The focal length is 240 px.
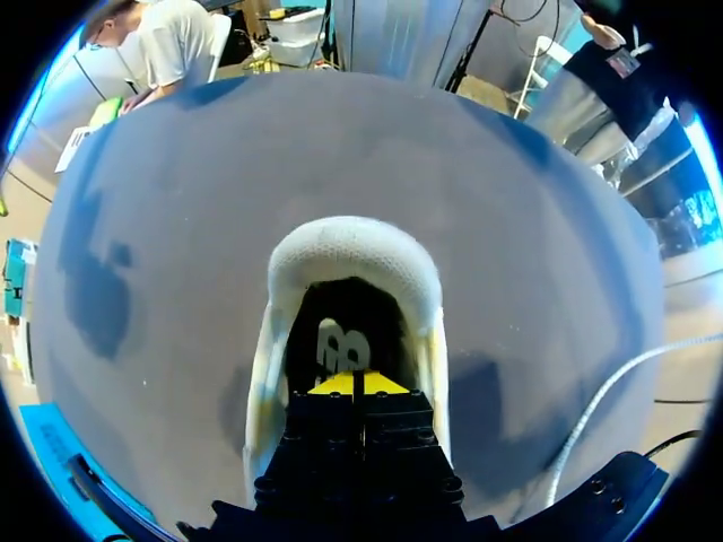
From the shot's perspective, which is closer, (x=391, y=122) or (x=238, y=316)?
(x=238, y=316)

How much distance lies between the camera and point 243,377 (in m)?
0.151

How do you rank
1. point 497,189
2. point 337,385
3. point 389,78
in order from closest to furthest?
point 337,385, point 497,189, point 389,78

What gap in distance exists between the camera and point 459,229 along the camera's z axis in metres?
0.183

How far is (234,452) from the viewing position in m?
0.136

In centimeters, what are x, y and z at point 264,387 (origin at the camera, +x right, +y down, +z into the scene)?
(-3.7, 4.3, 8.0)

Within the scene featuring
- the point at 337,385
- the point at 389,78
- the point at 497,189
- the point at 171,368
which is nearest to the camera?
the point at 337,385

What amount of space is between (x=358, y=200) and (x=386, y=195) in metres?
0.023

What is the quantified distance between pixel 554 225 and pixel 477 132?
0.134 meters

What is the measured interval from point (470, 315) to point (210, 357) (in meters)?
0.205

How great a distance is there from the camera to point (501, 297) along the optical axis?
17.3cm

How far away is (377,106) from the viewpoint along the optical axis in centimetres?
20.9

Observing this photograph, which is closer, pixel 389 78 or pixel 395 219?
pixel 395 219

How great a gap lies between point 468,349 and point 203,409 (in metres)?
0.218

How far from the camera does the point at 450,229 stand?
0.599 feet

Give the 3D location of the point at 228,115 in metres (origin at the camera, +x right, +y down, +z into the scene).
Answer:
(-0.154, -0.188, 0.202)

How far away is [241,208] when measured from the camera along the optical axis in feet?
0.585

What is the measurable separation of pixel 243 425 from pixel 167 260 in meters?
0.157

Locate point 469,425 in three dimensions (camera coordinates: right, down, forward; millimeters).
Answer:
(88, 120, 150)

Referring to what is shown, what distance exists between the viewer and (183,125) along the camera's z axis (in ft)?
0.654

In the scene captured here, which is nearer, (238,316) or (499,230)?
(238,316)

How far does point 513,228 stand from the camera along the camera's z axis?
187 mm

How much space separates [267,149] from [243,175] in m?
0.034
